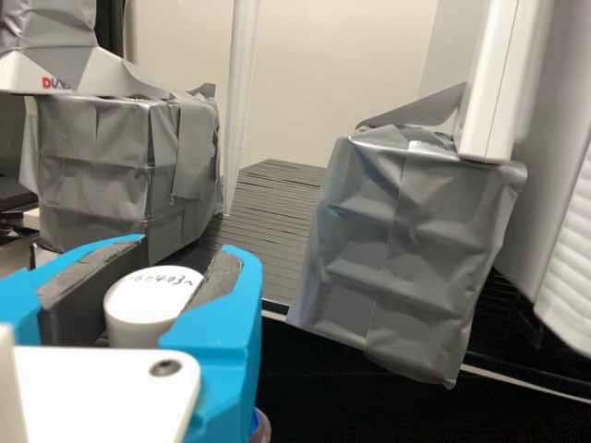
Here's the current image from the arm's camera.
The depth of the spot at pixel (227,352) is 2.8 inches.
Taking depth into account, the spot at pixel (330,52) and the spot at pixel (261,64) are 6.5 inches apart.
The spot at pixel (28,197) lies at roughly 13.5 inches from the camera.
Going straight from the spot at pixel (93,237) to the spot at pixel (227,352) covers 9.7 inches.
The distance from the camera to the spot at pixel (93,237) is 11.2 inches.
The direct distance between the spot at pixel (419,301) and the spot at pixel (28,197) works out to 12.8 inches.
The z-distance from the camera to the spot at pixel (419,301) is 8.0 inches.
